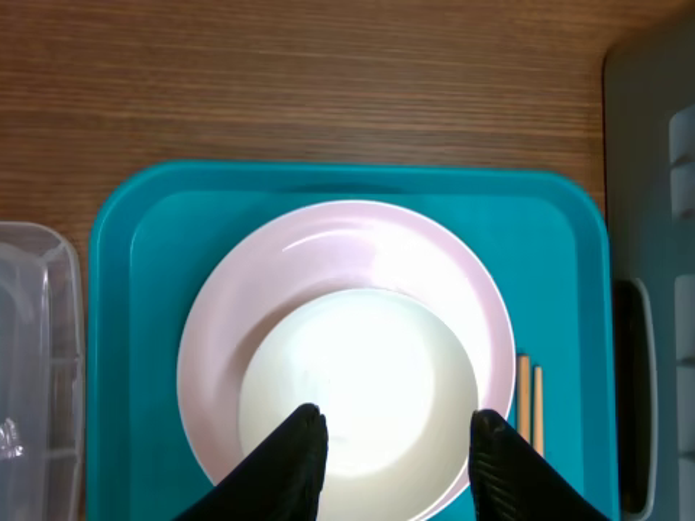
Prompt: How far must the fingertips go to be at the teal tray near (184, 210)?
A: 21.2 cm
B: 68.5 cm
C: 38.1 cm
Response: A

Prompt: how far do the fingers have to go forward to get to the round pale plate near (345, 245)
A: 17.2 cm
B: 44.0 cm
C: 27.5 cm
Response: A

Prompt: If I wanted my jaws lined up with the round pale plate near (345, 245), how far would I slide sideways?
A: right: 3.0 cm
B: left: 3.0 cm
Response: B

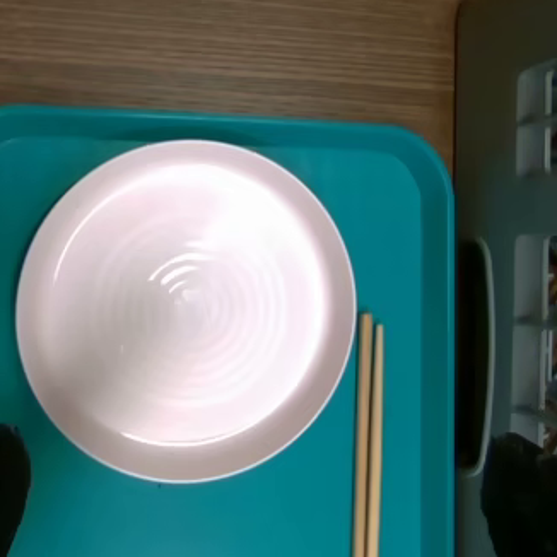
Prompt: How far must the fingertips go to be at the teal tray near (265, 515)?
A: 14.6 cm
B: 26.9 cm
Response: B

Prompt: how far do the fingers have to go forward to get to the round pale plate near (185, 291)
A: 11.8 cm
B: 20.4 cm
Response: B

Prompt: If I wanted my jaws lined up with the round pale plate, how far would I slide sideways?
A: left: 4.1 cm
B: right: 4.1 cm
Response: A

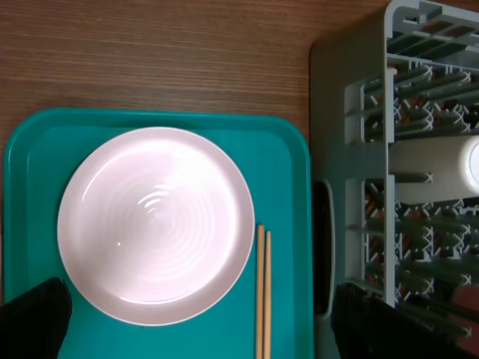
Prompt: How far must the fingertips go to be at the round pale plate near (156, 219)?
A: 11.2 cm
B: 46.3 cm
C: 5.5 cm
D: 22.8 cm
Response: D

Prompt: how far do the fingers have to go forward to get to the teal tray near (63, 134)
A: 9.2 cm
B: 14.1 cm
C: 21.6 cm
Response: C

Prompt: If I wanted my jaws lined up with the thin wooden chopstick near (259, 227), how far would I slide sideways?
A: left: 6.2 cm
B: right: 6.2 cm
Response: B

